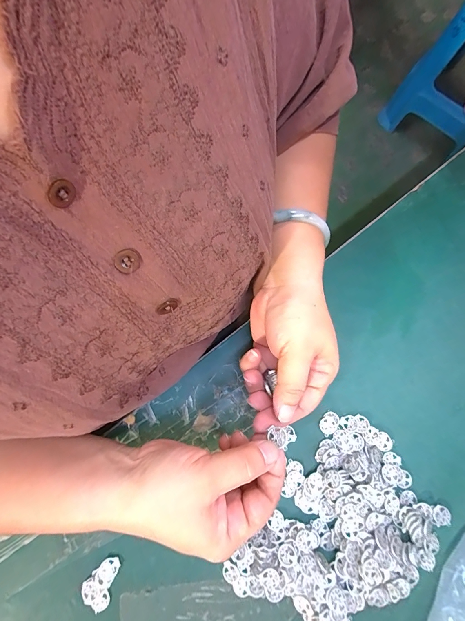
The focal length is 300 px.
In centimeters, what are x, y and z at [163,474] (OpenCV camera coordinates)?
(-4.1, 9.9, 18.1)

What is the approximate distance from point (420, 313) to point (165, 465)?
0.278 meters

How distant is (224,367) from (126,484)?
13.1 cm

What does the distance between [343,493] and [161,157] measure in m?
0.285

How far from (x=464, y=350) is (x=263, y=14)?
1.041 ft

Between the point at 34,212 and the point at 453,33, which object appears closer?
the point at 34,212

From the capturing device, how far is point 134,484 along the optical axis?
0.598 feet

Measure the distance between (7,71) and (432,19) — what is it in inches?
74.79

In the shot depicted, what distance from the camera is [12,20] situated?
0.103 m

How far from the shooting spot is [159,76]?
13.0 cm

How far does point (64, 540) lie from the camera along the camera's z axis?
257 mm

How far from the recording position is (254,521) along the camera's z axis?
0.618ft

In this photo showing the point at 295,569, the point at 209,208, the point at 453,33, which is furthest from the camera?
the point at 453,33

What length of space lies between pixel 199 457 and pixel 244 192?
165 mm

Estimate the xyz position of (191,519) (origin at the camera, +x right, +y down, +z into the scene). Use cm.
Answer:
(-2.3, 12.0, 17.2)

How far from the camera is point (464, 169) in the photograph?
335mm

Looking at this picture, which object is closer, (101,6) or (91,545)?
(101,6)

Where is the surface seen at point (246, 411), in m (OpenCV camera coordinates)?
(0.014, 0.094, 0.280)

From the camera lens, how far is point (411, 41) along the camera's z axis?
131.8 centimetres

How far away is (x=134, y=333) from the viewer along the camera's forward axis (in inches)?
7.04

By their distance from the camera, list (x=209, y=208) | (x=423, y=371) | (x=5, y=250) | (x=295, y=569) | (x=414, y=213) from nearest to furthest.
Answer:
(x=5, y=250) < (x=209, y=208) < (x=295, y=569) < (x=423, y=371) < (x=414, y=213)

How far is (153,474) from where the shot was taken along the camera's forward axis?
18.3cm

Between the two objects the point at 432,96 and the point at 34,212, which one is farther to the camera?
the point at 432,96
